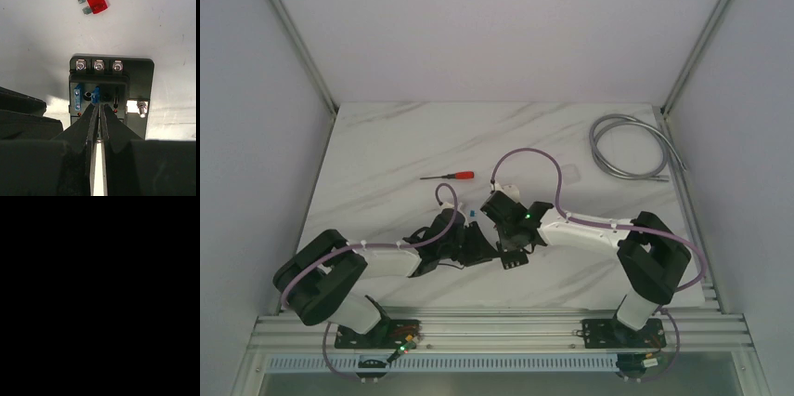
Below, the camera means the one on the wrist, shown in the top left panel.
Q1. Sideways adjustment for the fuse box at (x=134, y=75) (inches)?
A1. 1.3 in right or so.

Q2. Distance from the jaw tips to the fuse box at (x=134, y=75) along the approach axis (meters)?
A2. 0.030 m or so.

